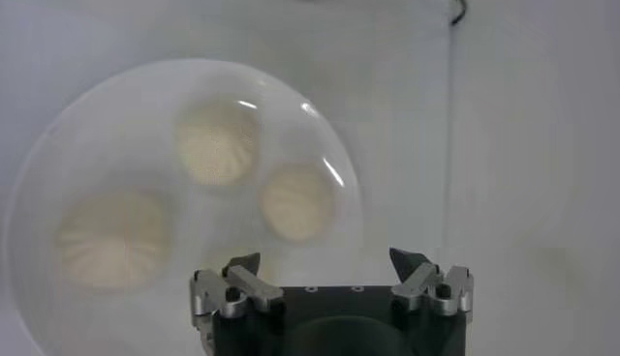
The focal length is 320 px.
[request] At what distance from the camera does the surface at (296, 14) appear? [cm] A rough figure will do.
[reply] approximately 38 centimeters
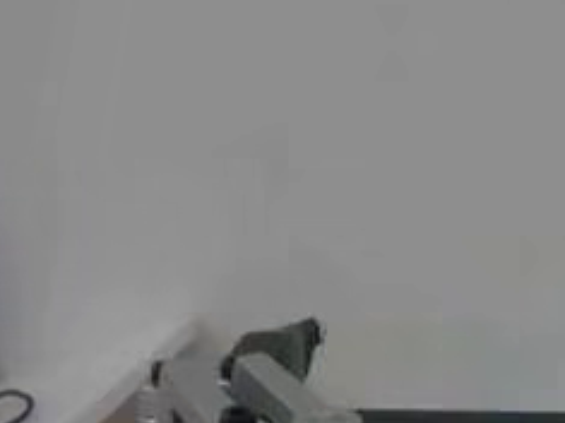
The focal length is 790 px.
[request] At what distance from the camera does the surface at (369, 234) appear? [cm] A rough figure will do.
[reply] approximately 71 centimeters
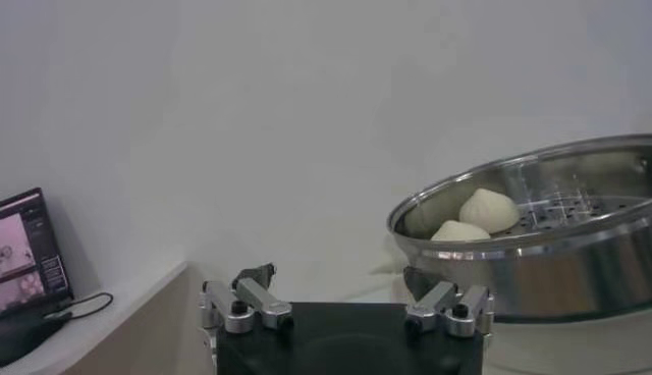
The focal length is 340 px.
[request] At what distance from the camera does the surface at (411, 178) appear? [cm] A rough figure will do.
[reply] approximately 68 centimeters
